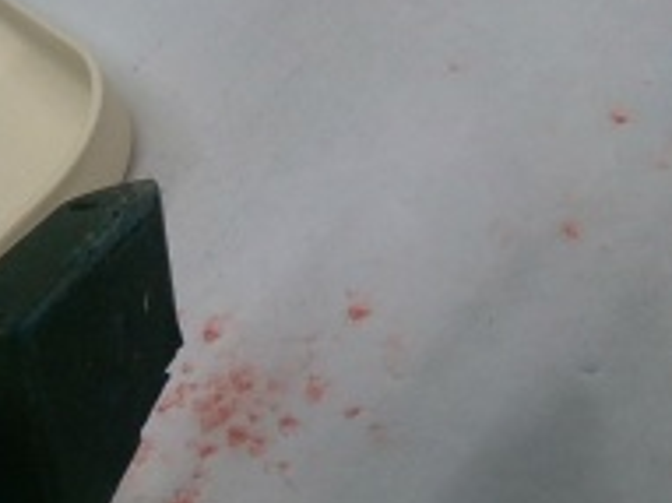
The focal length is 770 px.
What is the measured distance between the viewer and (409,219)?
0.164 meters

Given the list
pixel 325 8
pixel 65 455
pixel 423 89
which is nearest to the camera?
pixel 65 455

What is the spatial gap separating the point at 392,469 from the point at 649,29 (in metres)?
0.112

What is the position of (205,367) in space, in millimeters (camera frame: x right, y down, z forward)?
(-27, 24, 162)

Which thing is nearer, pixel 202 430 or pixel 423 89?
pixel 202 430

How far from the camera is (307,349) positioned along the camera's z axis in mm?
156

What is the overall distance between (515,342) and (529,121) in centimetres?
5.3

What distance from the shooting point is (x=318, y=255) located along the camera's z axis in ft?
0.549

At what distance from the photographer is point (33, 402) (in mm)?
77

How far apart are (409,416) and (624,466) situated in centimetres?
3.9

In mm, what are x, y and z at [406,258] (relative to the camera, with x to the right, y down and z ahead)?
(15, 2, 160)

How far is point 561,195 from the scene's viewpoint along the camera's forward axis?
15.5 cm

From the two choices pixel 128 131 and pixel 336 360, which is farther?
pixel 128 131

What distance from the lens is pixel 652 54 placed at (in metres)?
0.165

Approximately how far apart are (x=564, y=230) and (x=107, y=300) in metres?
0.094

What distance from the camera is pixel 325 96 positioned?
7.50 inches

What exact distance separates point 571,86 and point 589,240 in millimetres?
40

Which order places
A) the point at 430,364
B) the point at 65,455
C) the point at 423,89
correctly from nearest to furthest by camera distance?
1. the point at 65,455
2. the point at 430,364
3. the point at 423,89

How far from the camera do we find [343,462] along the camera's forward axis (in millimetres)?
142

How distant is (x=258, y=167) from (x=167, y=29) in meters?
0.064

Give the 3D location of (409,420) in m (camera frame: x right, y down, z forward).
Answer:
(0.014, 0.032, 0.142)

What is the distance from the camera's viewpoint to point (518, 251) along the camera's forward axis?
152 mm

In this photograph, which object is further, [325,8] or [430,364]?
[325,8]
